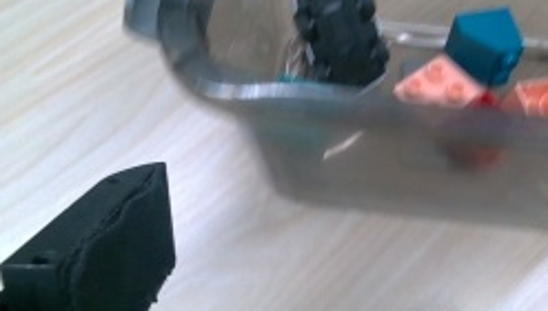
What's the distance from my viewpoint to the point at <478, 54>?
Around 10.1 in
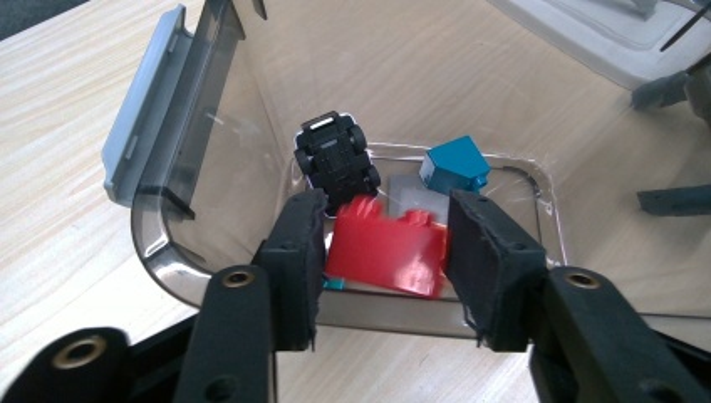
What's the distance from my viewpoint to the black toy car @ <336, 158>?
Around 8.8 in
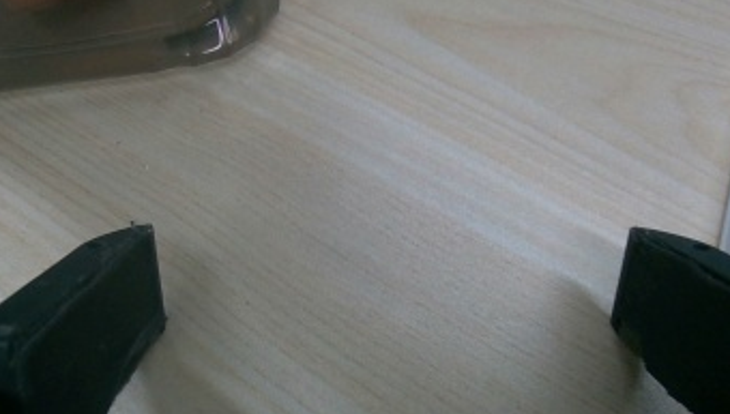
What's the distance from my viewpoint to the point at <185, 237>?
Around 4.1 in
